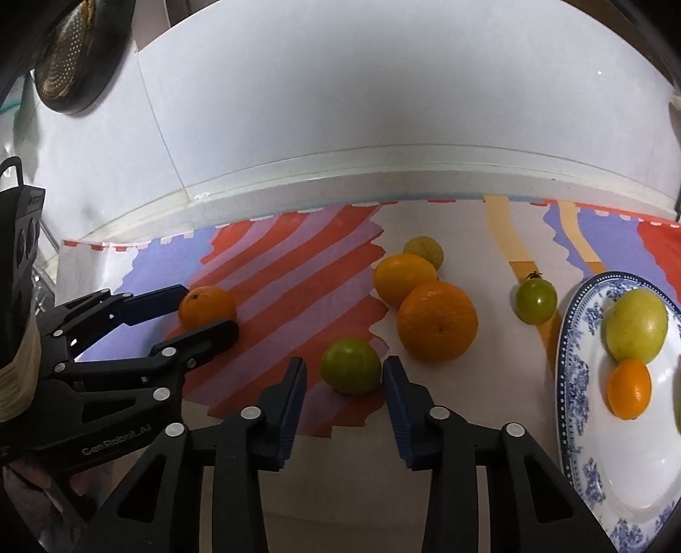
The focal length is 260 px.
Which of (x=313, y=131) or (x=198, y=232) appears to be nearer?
(x=313, y=131)

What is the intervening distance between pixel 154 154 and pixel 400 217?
0.275 meters

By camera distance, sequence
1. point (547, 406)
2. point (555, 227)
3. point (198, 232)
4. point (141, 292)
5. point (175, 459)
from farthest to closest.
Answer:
point (198, 232), point (141, 292), point (555, 227), point (547, 406), point (175, 459)

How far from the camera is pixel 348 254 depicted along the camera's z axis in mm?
202

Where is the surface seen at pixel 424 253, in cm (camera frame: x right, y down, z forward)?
(5.1, -2.5, 16.1)

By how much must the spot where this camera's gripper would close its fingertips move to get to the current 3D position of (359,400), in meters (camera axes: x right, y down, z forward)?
(0.007, 0.018, -0.005)

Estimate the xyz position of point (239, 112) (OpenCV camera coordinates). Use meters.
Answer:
(-0.094, -0.162, 0.181)

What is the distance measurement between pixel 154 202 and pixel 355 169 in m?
0.253

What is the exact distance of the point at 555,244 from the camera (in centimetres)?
17.4

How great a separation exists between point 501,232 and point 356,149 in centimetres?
14.4

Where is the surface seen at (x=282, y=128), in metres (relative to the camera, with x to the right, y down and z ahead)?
(-0.054, -0.145, 0.195)

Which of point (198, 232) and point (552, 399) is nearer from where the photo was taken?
point (552, 399)

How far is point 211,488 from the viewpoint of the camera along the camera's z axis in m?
0.097

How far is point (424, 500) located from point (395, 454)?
2.7cm

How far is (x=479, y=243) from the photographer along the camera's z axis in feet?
0.608

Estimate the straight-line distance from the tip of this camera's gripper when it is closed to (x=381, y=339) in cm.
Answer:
2.8

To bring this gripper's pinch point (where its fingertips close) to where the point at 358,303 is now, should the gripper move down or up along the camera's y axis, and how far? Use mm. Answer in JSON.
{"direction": "up", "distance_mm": 29}

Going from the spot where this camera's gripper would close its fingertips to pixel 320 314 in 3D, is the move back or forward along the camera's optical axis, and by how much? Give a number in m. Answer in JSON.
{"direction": "forward", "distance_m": 0.037}

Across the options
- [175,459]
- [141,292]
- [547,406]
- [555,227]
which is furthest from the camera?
[141,292]

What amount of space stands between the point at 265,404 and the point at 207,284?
0.537 ft

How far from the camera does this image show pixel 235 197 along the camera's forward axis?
235 millimetres

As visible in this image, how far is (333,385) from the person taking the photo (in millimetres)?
120

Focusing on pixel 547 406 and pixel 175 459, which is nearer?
pixel 175 459

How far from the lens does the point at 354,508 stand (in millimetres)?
87

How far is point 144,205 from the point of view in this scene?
0.257 m

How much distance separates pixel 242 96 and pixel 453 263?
226 millimetres

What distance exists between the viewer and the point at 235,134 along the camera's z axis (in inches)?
7.80
